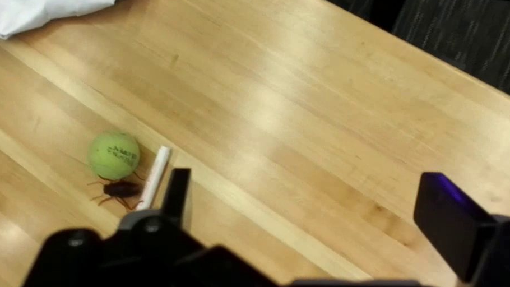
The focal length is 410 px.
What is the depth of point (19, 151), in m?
0.613
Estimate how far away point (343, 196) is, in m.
0.499
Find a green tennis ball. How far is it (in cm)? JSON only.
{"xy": [115, 154], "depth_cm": 50.6}
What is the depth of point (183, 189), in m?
0.136
